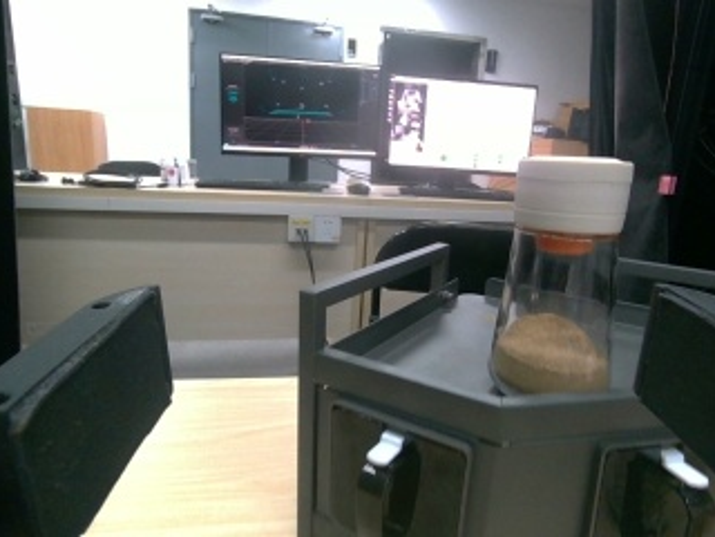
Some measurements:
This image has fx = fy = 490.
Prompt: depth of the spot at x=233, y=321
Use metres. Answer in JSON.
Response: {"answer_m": 1.61}

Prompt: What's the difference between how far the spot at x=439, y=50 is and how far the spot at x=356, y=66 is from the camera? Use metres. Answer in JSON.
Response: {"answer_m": 1.88}

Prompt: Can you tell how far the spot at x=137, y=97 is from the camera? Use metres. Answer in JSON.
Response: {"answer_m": 3.78}

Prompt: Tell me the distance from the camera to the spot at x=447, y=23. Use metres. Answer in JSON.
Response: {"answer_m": 4.09}

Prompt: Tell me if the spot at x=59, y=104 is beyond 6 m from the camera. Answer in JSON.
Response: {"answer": false}

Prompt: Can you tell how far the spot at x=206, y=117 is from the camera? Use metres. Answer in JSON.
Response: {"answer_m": 3.94}

